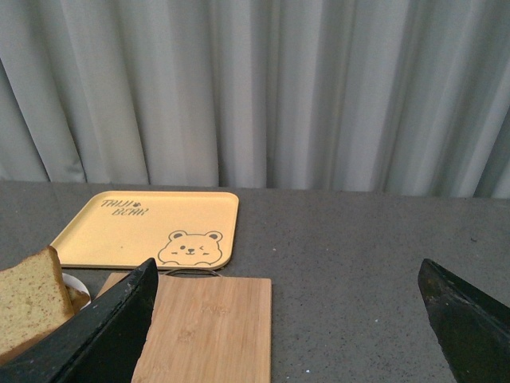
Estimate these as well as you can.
Alignment to the bamboo board seen at (x=209, y=334), two components please: lateral and vertical. Roughly is fine. -> 63 millimeters left, then 262 millimeters down.
